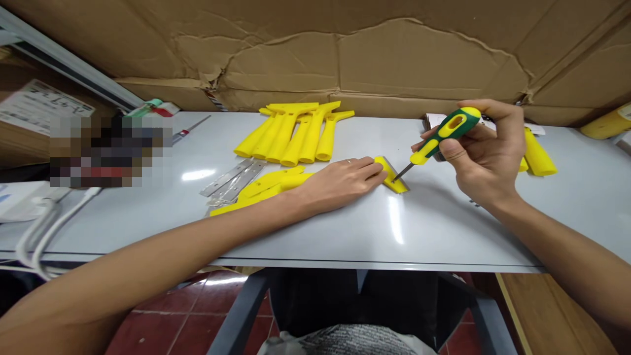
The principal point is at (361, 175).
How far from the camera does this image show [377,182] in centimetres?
21.7

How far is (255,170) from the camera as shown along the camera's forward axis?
28.5 centimetres

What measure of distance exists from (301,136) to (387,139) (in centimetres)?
17.0

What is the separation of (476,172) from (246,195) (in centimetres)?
31.8

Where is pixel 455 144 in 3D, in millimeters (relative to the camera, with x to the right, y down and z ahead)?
(100, -44, 168)

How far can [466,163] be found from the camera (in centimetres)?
16.1

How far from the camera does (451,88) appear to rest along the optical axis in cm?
32.8

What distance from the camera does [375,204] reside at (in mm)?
249

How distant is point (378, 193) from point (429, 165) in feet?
0.40

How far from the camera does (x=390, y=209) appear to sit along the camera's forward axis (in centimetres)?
24.6

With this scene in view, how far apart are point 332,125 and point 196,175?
27.4 centimetres

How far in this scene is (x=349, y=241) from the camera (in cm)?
22.0

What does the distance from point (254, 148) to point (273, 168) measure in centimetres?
5.8

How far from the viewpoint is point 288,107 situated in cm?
33.1

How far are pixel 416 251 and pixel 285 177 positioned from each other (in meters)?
0.25

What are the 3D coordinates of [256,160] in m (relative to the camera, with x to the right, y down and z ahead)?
(-0.197, -0.038, 0.298)

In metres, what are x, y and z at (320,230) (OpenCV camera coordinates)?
(-0.058, 0.104, 0.227)

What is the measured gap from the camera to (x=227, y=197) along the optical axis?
10.06 inches
